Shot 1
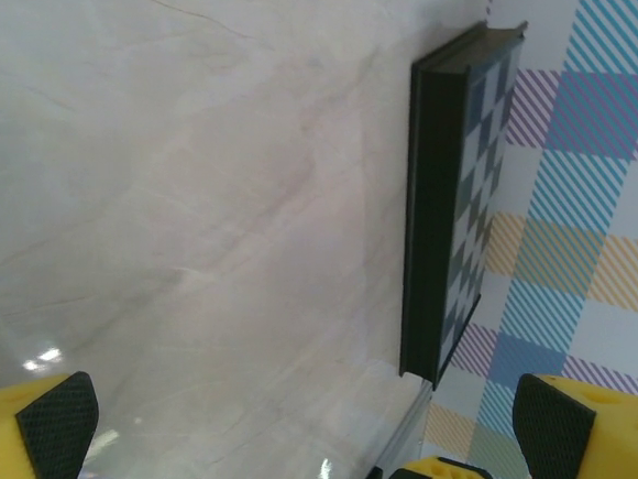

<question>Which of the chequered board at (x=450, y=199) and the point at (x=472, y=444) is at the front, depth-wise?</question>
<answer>the chequered board at (x=450, y=199)</answer>
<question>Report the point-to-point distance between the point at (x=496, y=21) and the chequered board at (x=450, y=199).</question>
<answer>27.9 cm</answer>
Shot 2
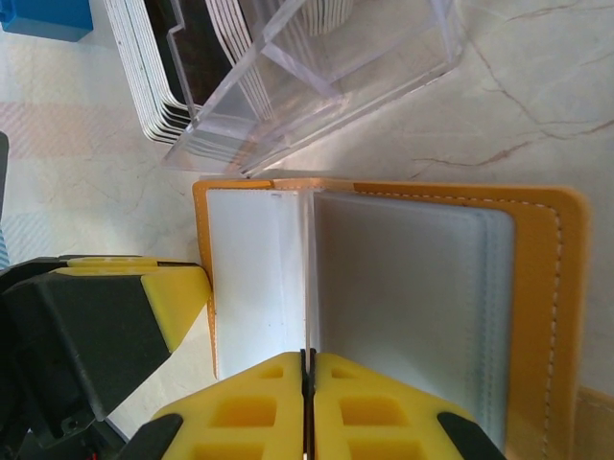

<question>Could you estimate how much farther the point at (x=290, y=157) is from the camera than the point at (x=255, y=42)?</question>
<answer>7.6 cm</answer>
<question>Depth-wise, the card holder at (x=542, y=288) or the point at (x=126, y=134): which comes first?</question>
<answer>the card holder at (x=542, y=288)</answer>
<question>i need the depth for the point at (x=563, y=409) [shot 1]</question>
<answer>7.9 cm</answer>
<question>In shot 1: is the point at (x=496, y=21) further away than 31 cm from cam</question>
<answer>yep</answer>
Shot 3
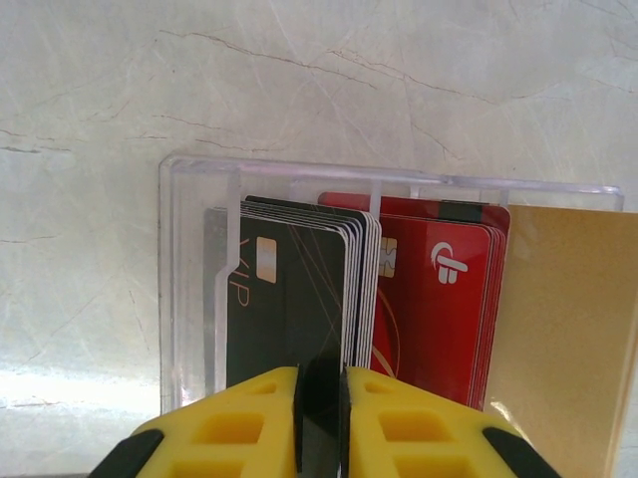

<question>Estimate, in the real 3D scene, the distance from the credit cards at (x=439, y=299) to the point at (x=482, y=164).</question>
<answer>8.1 cm</answer>
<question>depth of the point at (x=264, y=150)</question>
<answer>13.4 cm</answer>
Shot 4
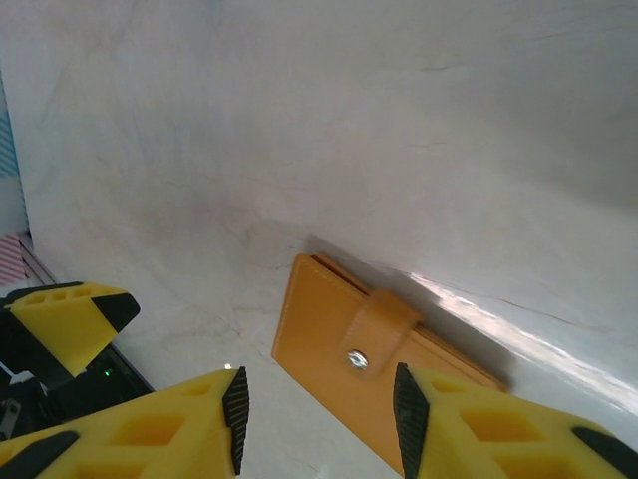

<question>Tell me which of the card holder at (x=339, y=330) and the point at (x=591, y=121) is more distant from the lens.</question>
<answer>the card holder at (x=339, y=330)</answer>
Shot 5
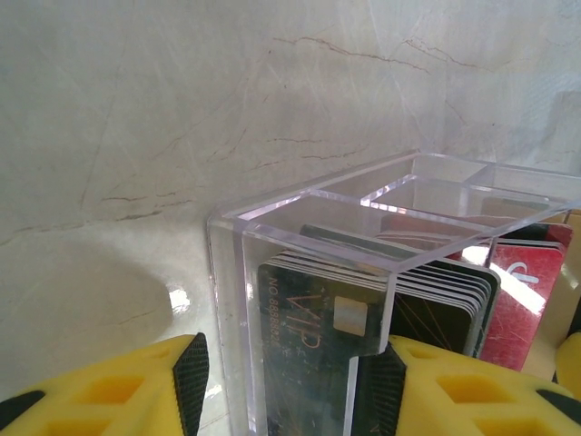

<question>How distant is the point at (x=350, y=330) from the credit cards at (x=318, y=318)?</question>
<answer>0.9 cm</answer>
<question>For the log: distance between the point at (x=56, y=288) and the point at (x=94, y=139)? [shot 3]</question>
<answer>4.8 cm</answer>
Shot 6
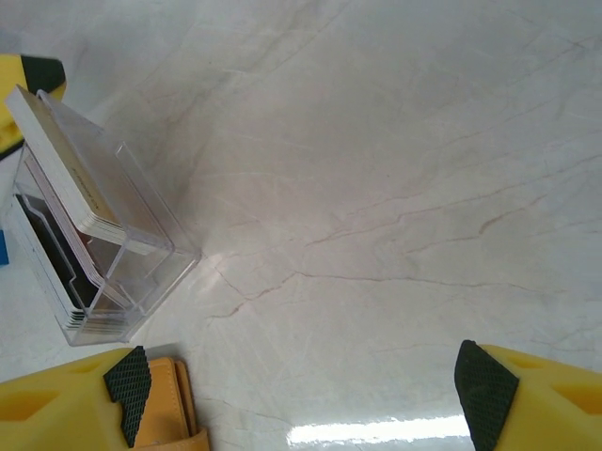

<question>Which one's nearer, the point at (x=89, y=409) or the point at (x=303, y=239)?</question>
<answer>the point at (x=89, y=409)</answer>
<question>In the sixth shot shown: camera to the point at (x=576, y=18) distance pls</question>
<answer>14.1 cm</answer>
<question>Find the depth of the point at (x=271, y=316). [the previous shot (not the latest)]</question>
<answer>10.3 cm</answer>
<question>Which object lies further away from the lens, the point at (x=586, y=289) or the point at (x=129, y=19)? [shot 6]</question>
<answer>the point at (x=129, y=19)</answer>
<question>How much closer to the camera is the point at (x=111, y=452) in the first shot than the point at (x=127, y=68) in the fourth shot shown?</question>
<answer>9.9 cm</answer>
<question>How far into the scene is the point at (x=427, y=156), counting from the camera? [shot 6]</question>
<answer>16.6 cm</answer>
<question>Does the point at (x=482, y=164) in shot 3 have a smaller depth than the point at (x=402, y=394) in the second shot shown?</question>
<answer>nope</answer>
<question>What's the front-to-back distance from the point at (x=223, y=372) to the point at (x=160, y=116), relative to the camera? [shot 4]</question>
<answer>17.3 cm</answer>
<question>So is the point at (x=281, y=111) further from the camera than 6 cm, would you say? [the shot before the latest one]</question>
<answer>yep</answer>
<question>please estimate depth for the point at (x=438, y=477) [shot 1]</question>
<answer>27.1 cm</answer>
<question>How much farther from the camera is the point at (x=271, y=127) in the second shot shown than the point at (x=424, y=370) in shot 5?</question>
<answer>4.0 cm</answer>
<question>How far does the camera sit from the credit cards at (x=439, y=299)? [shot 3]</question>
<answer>10.9 cm</answer>
